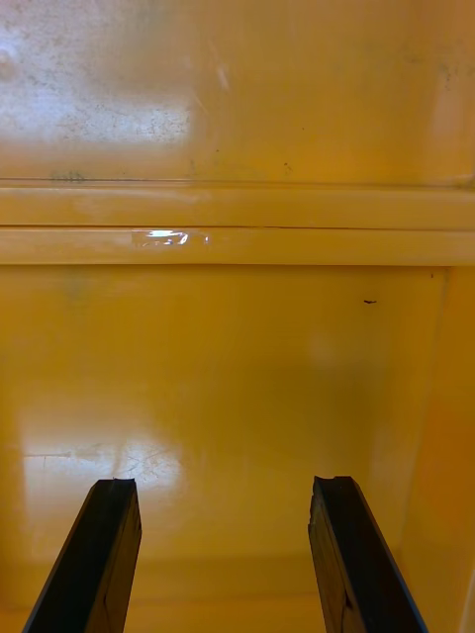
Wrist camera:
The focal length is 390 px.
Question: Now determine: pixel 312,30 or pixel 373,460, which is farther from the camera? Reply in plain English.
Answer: Looks like pixel 373,460.

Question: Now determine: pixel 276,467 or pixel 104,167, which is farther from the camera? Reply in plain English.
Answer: Looks like pixel 276,467.

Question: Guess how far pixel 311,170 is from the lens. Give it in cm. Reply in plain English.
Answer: That's 21.5cm.

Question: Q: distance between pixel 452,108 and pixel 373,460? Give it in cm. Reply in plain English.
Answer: Somewhere around 22.5cm.

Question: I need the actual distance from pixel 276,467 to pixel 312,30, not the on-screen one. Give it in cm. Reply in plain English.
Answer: It comes to 26.1cm.

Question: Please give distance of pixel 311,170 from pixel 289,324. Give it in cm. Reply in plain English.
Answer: Estimated: 9.0cm.

